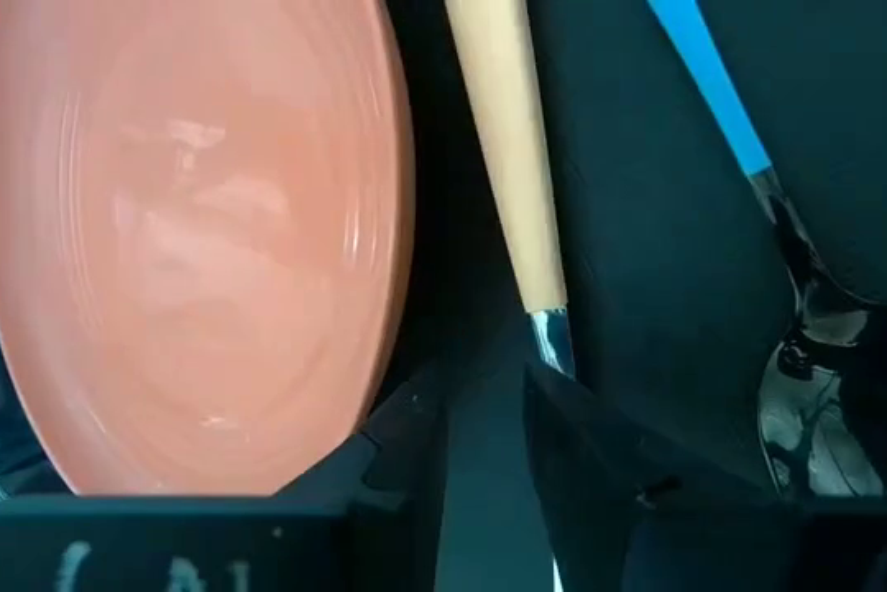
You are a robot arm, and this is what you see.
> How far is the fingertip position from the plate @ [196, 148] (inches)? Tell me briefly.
Straight-line range from the fingertips to the plate: 6.1 inches.
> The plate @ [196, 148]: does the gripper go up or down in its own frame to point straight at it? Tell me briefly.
Move up.
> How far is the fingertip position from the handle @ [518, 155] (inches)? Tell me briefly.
Straight-line range from the fingertips to the handle @ [518, 155]: 2.2 inches.
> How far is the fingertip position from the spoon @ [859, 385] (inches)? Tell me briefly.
Straight-line range from the fingertips to the spoon @ [859, 385]: 2.8 inches.
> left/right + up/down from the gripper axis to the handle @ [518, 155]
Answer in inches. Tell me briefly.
It's 0.3 inches to the right and 1.8 inches up.
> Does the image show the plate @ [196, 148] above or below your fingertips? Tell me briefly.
In the image, the plate @ [196, 148] is above the fingertips.
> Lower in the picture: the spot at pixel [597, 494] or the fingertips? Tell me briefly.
The spot at pixel [597, 494] is lower in the picture.
